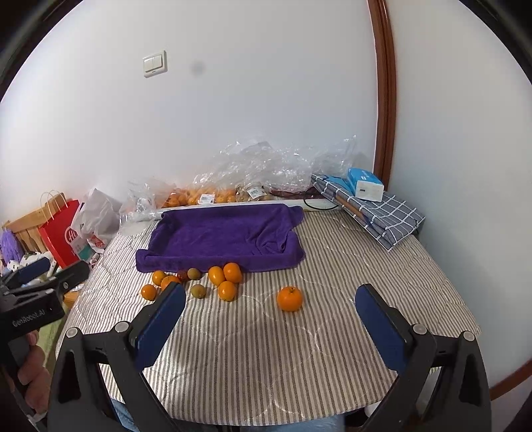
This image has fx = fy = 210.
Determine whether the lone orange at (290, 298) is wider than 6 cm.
no
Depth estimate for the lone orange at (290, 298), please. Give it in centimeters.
31.2 cm
